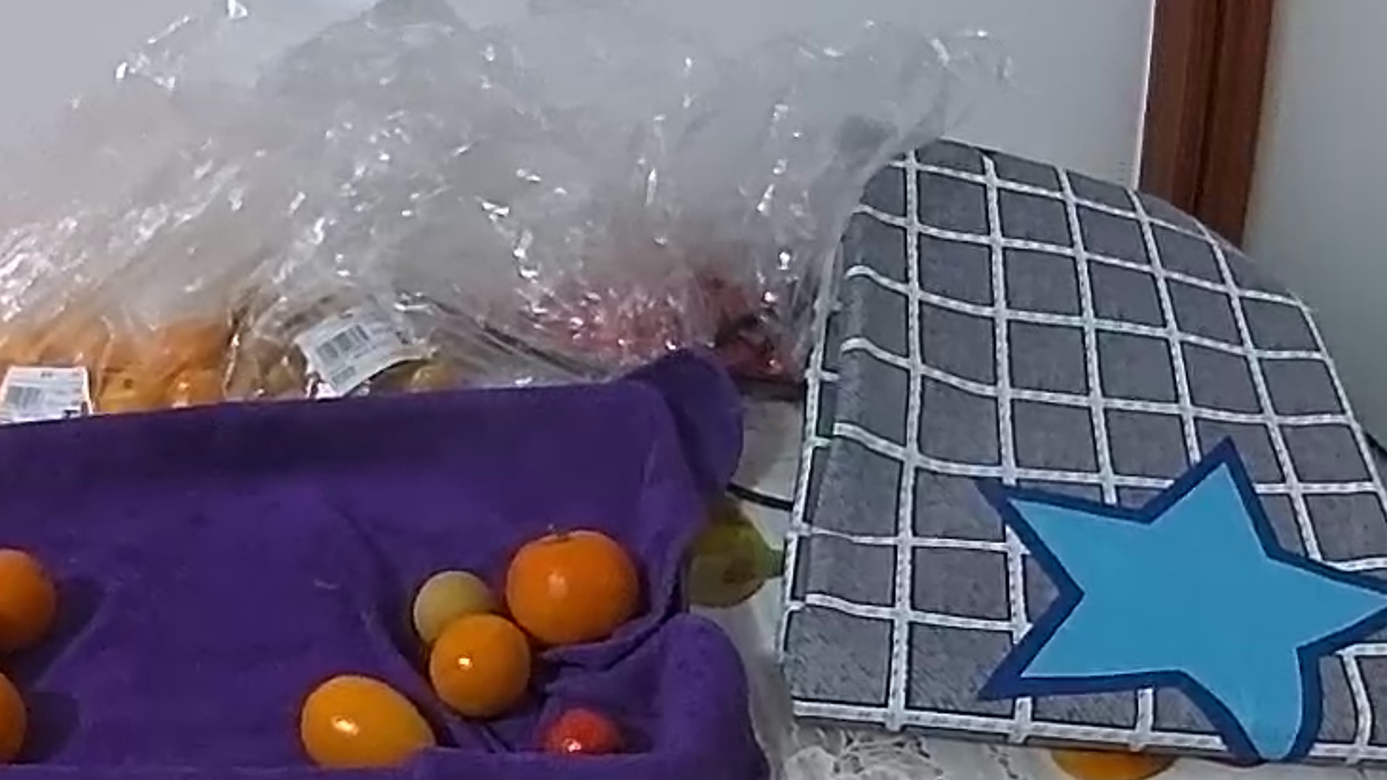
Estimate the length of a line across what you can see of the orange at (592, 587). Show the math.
Real size ~ 4.3 cm
Edges: (505, 587), (640, 587)
Size in the image = 640 - 505 = 135 px
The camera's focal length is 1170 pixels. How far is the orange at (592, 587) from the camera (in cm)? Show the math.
Depth = focal length * real size / size in the image = 1170 * 4.3 / 135 = 37.3 cm
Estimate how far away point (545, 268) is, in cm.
51.5
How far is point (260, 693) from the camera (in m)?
0.378
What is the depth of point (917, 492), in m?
0.422
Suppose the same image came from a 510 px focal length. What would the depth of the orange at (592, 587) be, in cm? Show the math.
Depth = focal length * real size / size in the image = 510 * 4.3 / 135 = 16.2 cm
